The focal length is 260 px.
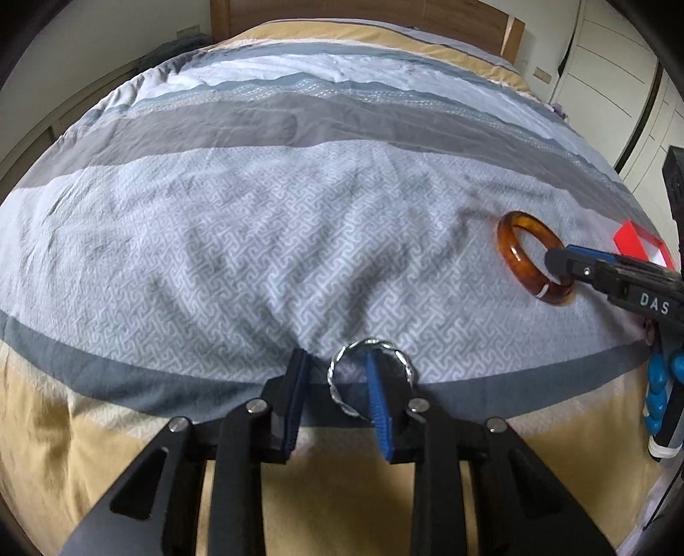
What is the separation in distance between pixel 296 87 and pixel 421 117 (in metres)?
0.178

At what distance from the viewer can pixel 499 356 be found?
10.8cm

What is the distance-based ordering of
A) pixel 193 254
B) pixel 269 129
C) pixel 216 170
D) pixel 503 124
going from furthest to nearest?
pixel 503 124, pixel 269 129, pixel 216 170, pixel 193 254

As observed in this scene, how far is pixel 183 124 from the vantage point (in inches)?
8.53

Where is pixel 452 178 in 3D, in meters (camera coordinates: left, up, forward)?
(-0.085, 0.081, 0.171)

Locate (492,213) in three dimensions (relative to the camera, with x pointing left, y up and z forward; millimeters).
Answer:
(-109, 53, 158)

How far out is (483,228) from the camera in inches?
5.82

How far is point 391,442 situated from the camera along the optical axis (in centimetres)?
6.5

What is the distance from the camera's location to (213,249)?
127 mm

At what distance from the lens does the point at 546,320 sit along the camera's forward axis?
11.9cm

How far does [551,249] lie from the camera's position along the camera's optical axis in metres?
0.142

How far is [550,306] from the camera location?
12.5 centimetres

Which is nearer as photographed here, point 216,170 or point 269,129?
point 216,170

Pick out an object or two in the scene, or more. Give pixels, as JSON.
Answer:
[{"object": "twisted silver ring", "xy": [337, 387]}]

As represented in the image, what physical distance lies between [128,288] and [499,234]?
22.5 cm

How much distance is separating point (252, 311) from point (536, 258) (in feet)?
0.602

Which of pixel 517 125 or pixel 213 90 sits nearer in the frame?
pixel 213 90

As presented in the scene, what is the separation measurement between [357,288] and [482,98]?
0.615 meters
